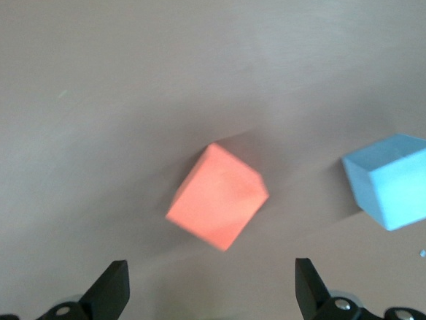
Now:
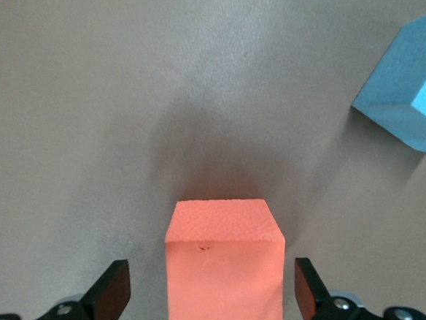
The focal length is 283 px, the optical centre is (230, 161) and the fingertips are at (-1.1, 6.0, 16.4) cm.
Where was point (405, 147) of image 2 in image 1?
[353, 201]
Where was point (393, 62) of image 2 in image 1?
[377, 148]
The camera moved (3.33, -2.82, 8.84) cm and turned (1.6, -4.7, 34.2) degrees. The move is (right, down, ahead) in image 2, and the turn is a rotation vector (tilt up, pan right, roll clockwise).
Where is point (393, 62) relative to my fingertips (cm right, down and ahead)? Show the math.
Match in image 1: (377, 148)
Lens distortion: small
Corrected for the turn = (377, 148) rotated by (-1.6, 4.7, -34.2) degrees = (373, 65)
Disparity in x = 373 − 393 = -20 px
Pixels from centre = 373 − 230 = 143 px
Depth = (focal length × move right − pixels from centre × move ahead) ÷ disparity = (283 × 3.33 − 143 × 8.84) ÷ (-20) = (942.39 − 1264.12) ÷ (-20) = -321.73 ÷ (-20) = 16.1 cm
Right of the camera = (x − centre x) × depth ÷ focal length = (393 − 230) × 16.1 ÷ 283 = 9.3 cm
Down from the camera = (y − centre y) × depth ÷ focal length = (62 − 161) × 16.1 ÷ 283 = -5.6 cm
Offset = (right, down, depth) − fingertips = (9.3, -5.6, 16.1) − (-1.1, 6.0, 16.4) = (10.4, -11.6, -0.3) cm
Between the fingers? no
